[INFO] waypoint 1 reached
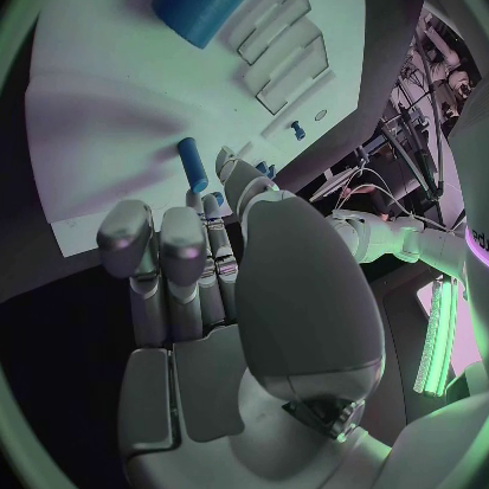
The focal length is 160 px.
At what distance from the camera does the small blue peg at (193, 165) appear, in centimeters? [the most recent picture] About 11.9 cm.
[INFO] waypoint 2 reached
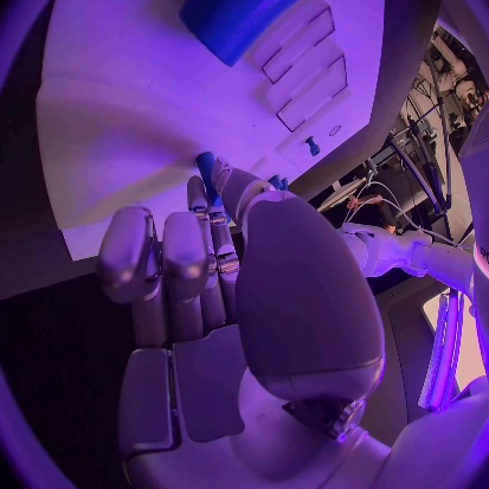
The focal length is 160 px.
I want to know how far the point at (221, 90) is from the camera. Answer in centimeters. About 9.0 cm.
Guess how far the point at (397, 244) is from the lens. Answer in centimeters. About 32.2 cm.
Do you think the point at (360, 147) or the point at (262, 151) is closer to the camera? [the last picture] The point at (262, 151).
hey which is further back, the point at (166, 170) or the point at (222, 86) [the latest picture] The point at (166, 170).
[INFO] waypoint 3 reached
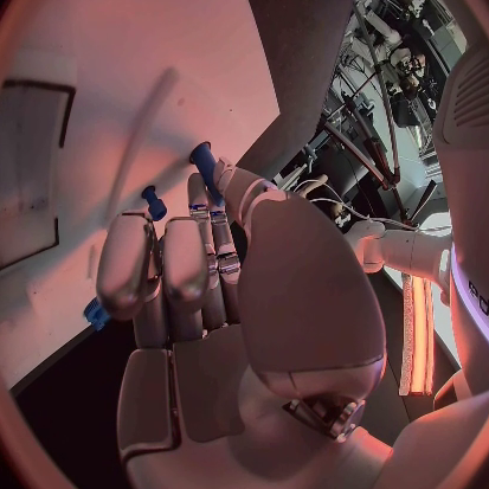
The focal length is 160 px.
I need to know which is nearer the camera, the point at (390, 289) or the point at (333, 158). The point at (333, 158).
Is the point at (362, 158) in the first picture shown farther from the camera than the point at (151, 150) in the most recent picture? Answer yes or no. Yes.
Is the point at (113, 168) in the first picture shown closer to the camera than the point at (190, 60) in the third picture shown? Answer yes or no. No.
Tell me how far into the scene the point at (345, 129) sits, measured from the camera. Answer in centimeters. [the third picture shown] About 106.9 cm.
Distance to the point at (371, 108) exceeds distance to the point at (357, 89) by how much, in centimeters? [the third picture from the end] About 8.3 cm.
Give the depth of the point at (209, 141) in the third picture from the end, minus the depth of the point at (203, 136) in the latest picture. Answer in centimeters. 3.8 cm.
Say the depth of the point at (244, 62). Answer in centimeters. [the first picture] About 8.9 cm.
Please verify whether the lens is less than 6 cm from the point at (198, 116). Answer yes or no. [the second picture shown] No.
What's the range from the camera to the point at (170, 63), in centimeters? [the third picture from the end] About 6.7 cm.
